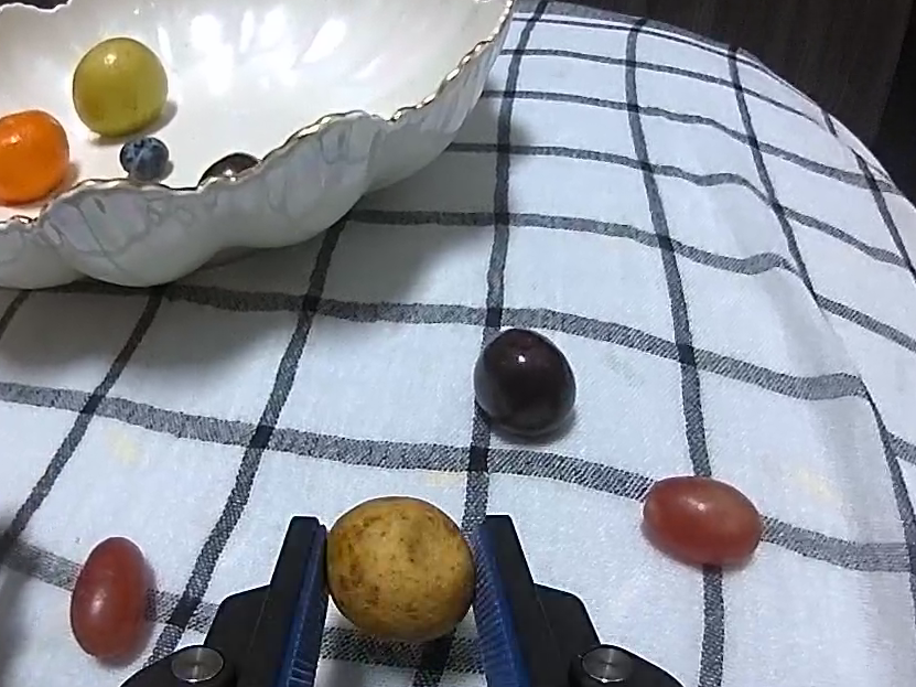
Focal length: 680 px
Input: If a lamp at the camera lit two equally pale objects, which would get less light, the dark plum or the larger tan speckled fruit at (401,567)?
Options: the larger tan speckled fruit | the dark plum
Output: the dark plum
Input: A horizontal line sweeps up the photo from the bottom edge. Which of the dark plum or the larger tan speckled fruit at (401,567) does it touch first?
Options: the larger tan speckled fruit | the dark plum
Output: the larger tan speckled fruit
